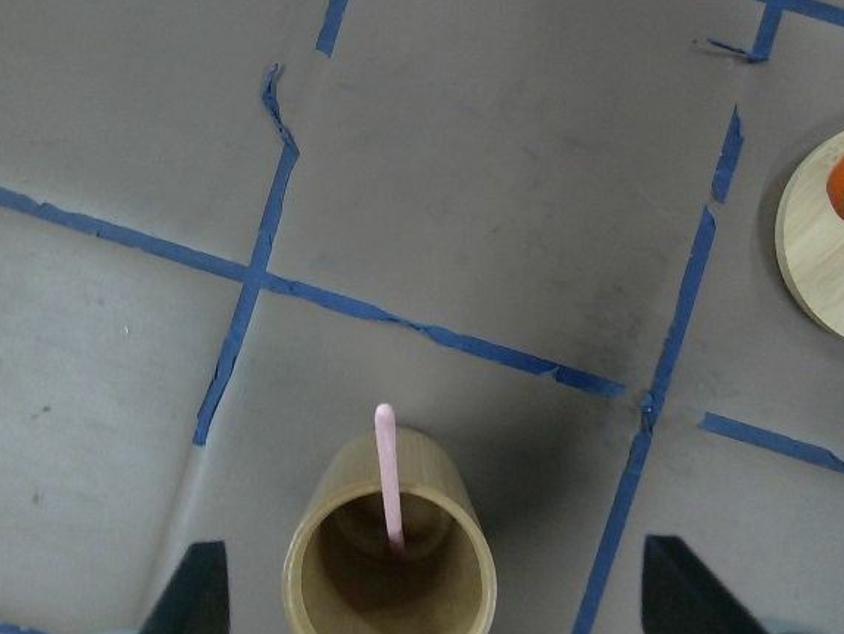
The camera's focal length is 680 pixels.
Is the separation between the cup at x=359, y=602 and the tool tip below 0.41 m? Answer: Yes
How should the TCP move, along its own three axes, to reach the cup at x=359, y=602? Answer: Left by 0.023 m, down by 0.095 m, forward by 0.154 m
